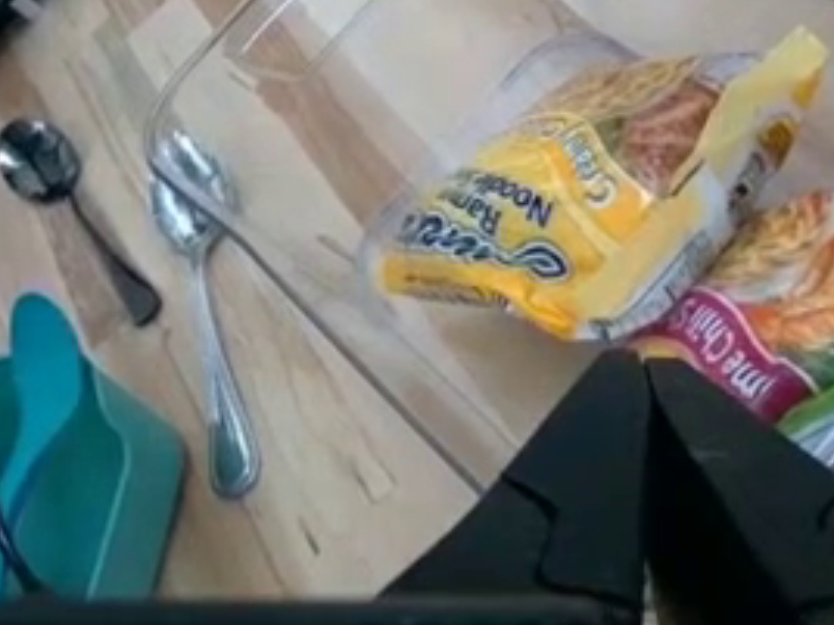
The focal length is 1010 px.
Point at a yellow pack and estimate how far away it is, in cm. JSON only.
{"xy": [567, 234], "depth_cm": 28.0}
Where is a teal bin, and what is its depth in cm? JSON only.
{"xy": [98, 511], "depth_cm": 38.9}
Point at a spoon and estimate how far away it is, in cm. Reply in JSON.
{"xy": [35, 147], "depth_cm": 52.8}
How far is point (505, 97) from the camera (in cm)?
43.0
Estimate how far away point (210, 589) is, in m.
0.367
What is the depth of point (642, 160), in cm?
27.7
